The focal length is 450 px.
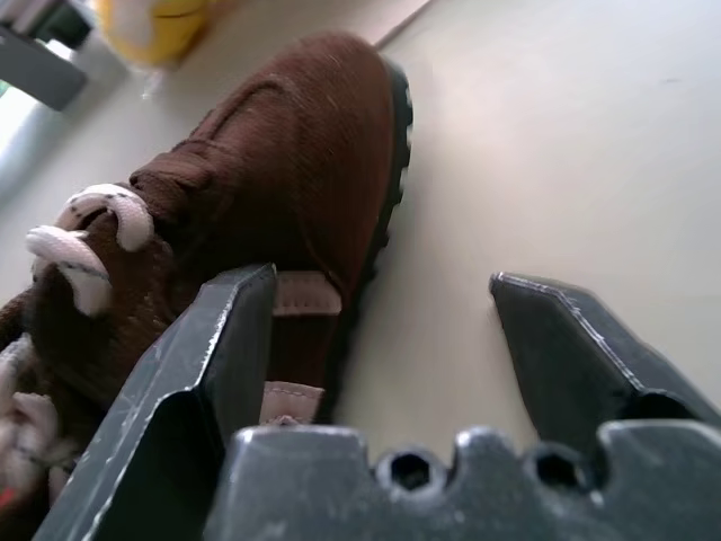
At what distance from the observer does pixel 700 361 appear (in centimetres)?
8.1

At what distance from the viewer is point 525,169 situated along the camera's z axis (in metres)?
0.115

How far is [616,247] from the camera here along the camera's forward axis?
9.7cm

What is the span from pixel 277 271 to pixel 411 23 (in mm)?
107

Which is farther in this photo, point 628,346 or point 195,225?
point 195,225

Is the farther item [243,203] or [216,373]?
[243,203]

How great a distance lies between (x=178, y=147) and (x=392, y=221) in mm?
60

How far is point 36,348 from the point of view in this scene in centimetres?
9.7

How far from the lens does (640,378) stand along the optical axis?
63 mm

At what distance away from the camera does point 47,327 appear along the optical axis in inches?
3.73

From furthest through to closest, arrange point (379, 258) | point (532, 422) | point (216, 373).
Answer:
1. point (379, 258)
2. point (532, 422)
3. point (216, 373)

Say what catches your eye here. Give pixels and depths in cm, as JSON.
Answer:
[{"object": "shoe", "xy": [281, 191], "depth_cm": 10.2}]

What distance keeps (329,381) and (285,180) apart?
0.176 feet

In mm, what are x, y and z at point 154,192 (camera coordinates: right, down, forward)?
(-44, -17, 97)

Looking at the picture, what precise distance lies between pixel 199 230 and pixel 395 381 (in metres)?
0.059

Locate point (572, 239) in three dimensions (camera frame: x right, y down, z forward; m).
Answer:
(0.050, -0.007, 0.102)

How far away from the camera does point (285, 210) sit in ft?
0.338

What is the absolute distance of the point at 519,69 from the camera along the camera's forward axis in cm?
12.6
